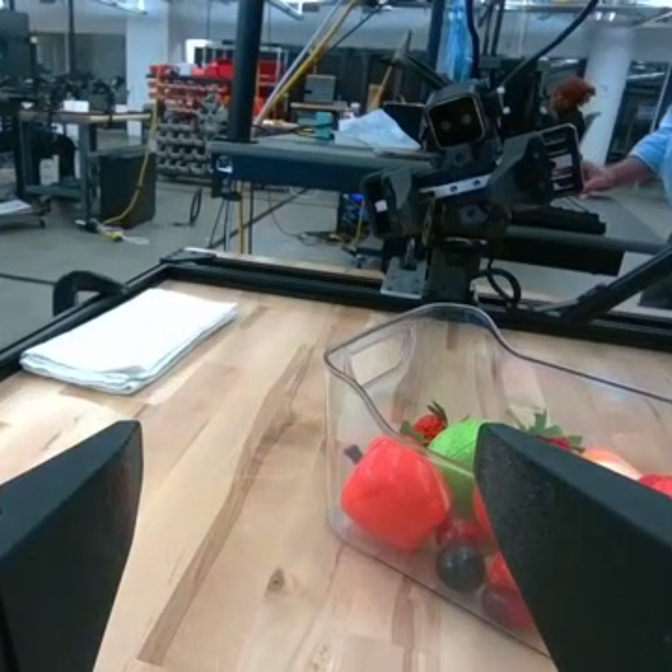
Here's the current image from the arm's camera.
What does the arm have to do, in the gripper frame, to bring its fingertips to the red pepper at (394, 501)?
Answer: right: 6.6 cm, then down: 14.5 cm, then forward: 19.3 cm
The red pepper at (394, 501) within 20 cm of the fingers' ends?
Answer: no
